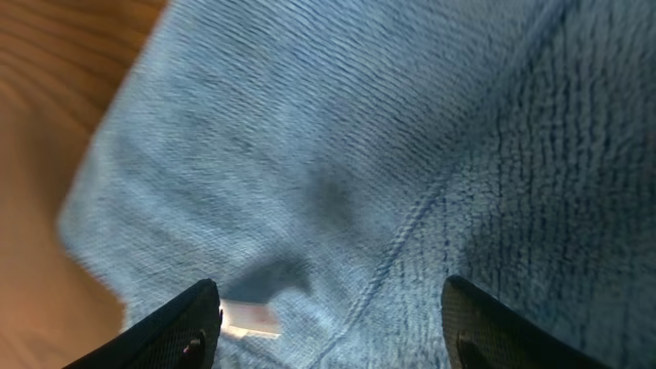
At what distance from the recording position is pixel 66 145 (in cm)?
21.0

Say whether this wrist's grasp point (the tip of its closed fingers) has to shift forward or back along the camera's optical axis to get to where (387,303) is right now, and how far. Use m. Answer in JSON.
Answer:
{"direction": "forward", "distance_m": 0.023}

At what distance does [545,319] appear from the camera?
94 mm

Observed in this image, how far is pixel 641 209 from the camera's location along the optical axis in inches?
3.16

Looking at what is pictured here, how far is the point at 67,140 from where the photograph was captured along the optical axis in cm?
20.8

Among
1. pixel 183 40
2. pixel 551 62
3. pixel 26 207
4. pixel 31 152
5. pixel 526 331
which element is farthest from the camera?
pixel 26 207

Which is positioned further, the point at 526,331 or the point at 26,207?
the point at 26,207

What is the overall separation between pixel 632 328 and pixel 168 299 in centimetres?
19.6

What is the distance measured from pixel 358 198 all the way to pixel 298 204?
0.025 meters

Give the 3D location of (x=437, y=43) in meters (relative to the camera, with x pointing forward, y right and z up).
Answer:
(0.096, 0.033, 0.041)

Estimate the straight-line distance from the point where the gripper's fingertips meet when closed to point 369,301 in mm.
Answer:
33

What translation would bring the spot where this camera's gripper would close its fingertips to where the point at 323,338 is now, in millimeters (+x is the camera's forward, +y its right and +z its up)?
(40, 0, -28)

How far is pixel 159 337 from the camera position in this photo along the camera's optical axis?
0.209 feet

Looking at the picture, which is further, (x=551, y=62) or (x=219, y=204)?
(x=219, y=204)

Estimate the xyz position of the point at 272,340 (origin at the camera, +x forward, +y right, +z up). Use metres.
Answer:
(0.149, -0.024, -0.071)

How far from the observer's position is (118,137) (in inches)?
7.12

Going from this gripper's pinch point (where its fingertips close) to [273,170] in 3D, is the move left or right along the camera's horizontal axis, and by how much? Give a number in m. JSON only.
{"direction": "left", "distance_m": 0.021}

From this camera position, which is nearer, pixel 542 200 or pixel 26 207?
pixel 542 200

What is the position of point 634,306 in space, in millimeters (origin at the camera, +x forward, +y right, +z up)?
(84, 79, -32)

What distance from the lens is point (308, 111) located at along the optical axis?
0.121 m

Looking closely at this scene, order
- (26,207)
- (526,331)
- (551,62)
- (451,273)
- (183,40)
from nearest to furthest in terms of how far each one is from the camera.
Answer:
(526,331), (551,62), (451,273), (183,40), (26,207)

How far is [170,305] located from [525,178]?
0.097m

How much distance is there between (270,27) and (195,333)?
0.104m

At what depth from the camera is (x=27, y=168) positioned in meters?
0.243

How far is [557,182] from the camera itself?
0.088m

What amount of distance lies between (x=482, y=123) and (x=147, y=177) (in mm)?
161
